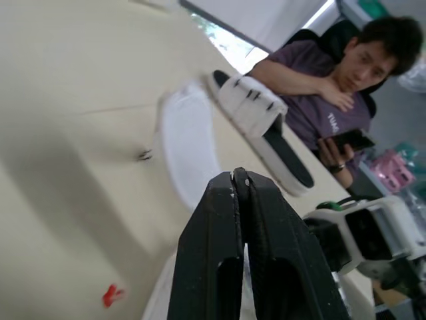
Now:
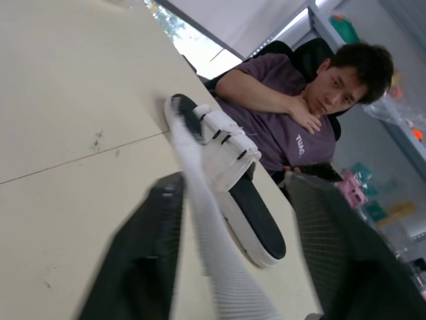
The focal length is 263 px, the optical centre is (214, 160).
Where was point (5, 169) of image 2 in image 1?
[122, 102]
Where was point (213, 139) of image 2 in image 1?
[247, 97]
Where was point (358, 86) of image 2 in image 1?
[386, 58]
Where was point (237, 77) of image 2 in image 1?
[266, 65]
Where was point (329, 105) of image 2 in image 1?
[358, 80]
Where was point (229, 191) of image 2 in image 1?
[263, 135]
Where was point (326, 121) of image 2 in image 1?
[359, 99]
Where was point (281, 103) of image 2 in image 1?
[311, 85]
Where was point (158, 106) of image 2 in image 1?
[202, 80]
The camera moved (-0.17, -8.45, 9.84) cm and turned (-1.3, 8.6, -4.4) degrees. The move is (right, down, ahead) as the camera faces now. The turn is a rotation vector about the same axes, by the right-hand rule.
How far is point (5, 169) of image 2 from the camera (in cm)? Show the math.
Match in image 1: (122, 102)
Lens distortion: small
Without the rotation = (122, 102) rotated by (1.3, -8.6, 4.4) degrees = (80, 83)
Disparity in y = 83 - 169 = -86 px
Pixels from centre = 83 - 160 = -77 px
Depth = (focal length * move down - pixels from centre * move ahead) / disparity = (263 * (-8.45) - (-77) * 9.84) / (-86) = (-2222.35 - (-757.68)) / (-86) = -1464.67 / (-86) = 17.0 cm
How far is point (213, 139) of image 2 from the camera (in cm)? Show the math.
Match in image 1: (247, 97)
Lens distortion: small
Without the rotation = (247, 97) rotated by (1.3, -8.6, 4.4) degrees = (212, 92)
Disparity in y = 92 - 139 = -47 px
Pixels from centre = 92 - 160 = -68 px
Depth = (focal length * move down - pixels from centre * move ahead) / disparity = (263 * (-8.45) - (-68) * 9.84) / (-47) = (-2222.35 - (-669.12)) / (-47) = -1553.23 / (-47) = 33.0 cm
